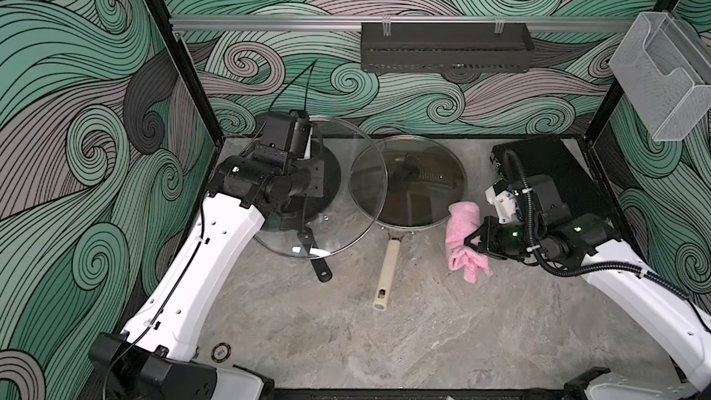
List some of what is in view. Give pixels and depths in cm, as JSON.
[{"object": "red poker chip", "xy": [220, 352], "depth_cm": 82.6}]
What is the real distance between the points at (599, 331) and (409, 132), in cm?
73.9
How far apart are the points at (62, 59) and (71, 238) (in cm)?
31.7
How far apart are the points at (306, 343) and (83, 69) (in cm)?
69.1
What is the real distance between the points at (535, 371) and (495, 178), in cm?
49.8
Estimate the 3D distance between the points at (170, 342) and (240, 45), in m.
0.835
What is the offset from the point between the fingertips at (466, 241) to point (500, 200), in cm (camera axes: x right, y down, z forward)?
5.6, -8.8, -4.7
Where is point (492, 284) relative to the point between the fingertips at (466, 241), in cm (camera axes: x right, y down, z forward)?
8.8, 12.5, 12.8
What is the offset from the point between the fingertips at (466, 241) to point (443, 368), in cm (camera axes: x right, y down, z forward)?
-4.5, 26.7, 1.7
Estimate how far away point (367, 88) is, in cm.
114.9
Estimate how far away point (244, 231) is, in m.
0.474
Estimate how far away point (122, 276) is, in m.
0.837
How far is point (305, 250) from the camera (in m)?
0.877
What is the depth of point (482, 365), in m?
0.812
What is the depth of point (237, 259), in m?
0.483
